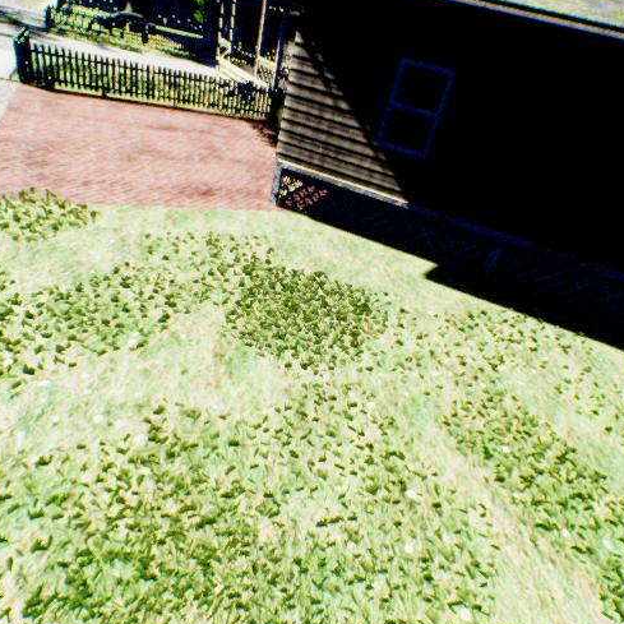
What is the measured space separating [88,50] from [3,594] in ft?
93.0

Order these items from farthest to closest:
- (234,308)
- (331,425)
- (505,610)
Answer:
(234,308), (331,425), (505,610)

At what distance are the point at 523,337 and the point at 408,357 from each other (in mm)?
2556

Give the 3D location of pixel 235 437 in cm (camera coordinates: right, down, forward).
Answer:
(-77, 124, 416)

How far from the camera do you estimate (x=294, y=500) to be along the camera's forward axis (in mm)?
3806

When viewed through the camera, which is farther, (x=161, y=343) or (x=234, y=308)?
(x=234, y=308)

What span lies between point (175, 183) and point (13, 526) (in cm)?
775

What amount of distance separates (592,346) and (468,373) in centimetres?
316

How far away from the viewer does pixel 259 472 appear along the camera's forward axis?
13.0 feet

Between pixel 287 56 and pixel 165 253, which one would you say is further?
pixel 287 56

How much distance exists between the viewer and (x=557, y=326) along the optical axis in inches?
297

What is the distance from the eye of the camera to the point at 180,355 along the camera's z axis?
4957 mm

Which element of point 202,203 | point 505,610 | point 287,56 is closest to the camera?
point 505,610

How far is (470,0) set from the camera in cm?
556

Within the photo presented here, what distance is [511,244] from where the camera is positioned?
8192mm

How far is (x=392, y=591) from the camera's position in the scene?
3.38 meters

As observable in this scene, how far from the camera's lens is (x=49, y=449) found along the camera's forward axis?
3.67 metres

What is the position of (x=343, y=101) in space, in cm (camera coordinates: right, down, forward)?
(63, -418, 789)

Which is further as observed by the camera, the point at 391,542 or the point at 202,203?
the point at 202,203

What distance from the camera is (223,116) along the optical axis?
52.7ft

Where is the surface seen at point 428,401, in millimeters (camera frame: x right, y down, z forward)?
(1480, 1127, 5264)

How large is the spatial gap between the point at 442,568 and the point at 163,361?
3.48 m

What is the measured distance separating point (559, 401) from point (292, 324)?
3.94 m
